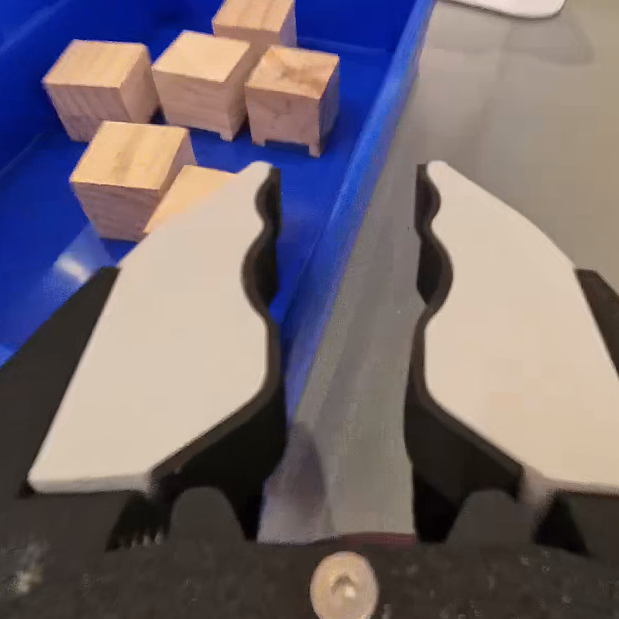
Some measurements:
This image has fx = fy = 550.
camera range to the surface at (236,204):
10.8 cm
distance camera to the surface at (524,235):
9.8 cm
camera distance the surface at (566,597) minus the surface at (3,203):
-22.5 cm
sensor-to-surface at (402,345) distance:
23.1 cm
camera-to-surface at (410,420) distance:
7.9 cm
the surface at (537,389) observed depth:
7.4 cm
